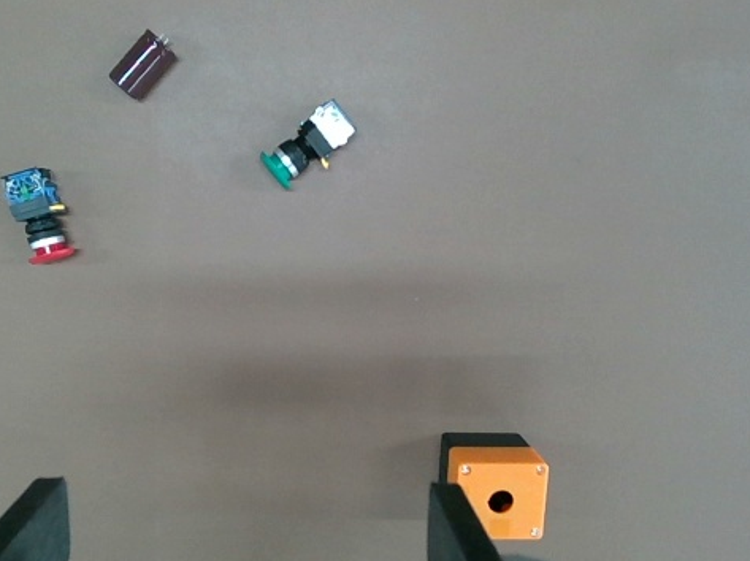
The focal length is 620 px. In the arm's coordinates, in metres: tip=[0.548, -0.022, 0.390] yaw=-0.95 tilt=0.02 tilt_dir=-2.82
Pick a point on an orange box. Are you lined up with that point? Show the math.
Orange box: pixel (500, 471)
Going straight down, the gripper lands at: (280, 279)
Gap right in the picture ≈ 0.186 m
Gap up in the picture ≈ -0.160 m
Picture right, in the arm's axes = (cos(yaw), sin(yaw)) = (cos(-0.95), sin(-0.95)) = (0.582, -0.813)
Picture up, in the arm's axes = (-sin(yaw), cos(yaw)) = (0.813, 0.582)
Move = gap right × picture right + gap up × picture up = 0.186 × (0.582, -0.813) + (-0.160) × (0.813, 0.582) = (-0.022, -0.244) m
New position = tip + move = (0.548, -0.022) + (-0.022, -0.244) = (0.526, -0.266) m
Distance to move = √((-0.022)² + (-0.244)²) = 0.245 m
Lined up (within 0.02 m)? 0.245 ≥ 0.02, so no
